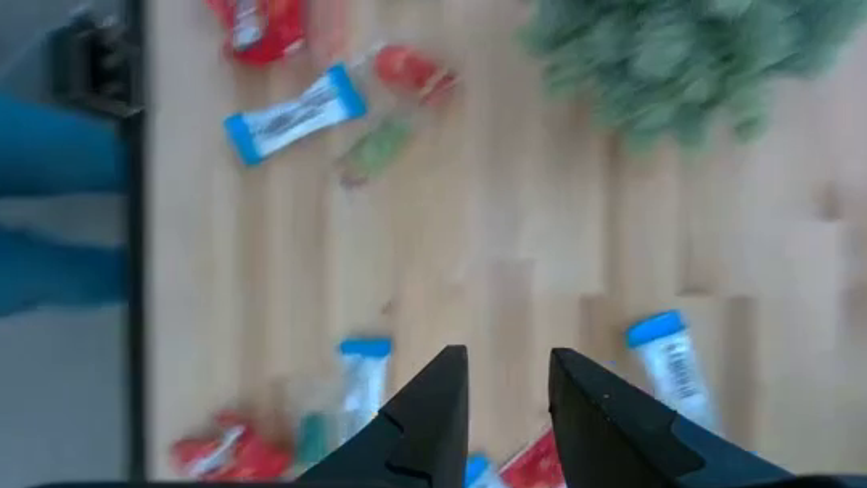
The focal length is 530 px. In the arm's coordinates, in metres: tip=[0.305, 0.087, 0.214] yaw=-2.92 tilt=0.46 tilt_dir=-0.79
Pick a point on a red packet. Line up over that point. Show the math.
Red packet: at (541, 482)
Spot straight below the gripper: (580, 327)
Error right in the image ≈ -0.024 m
Error up in the image ≈ -0.096 m
Image right, in the arm's axes = (cos(yaw), sin(yaw)) = (cos(-2.92), sin(-2.92)) = (-0.976, -0.220)
Image up, in the arm's axes = (-sin(yaw), cos(yaw)) = (0.220, -0.976)
Move = error right · image right + error up · image up = -0.024 · (-0.976, -0.220) + (-0.096) · (0.220, -0.976) = (0.002, 0.099) m
Goal = tip + move = (0.305, 0.087) + (0.002, 0.099) = (0.307, 0.186) m
Length of the move = √(0.002² + 0.099²) = 0.099 m
Lined up to begin with (within 0.02 m)? 0.099 ≥ 0.02, so no
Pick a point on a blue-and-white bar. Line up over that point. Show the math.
Blue-and-white bar: at (677, 363)
Spot straight below the gripper: (580, 327)
Error right in the image ≈ 0.055 m
Error up in the image ≈ -0.019 m
Image right, in the arm's axes = (cos(yaw), sin(yaw)) = (cos(-2.92), sin(-2.92)) = (-0.976, -0.220)
Image up, in the arm's axes = (-sin(yaw), cos(yaw)) = (0.220, -0.976)
Move = error right · image right + error up · image up = 0.055 · (-0.976, -0.220) + (-0.019) · (0.220, -0.976) = (-0.058, 0.006) m
Goal = tip + move = (0.305, 0.087) + (-0.058, 0.006) = (0.247, 0.093) m
Length of the move = √((-0.058)² + 0.006²) = 0.058 m
Lined up to begin with (within 0.02 m)? 0.058 ≥ 0.02, so no
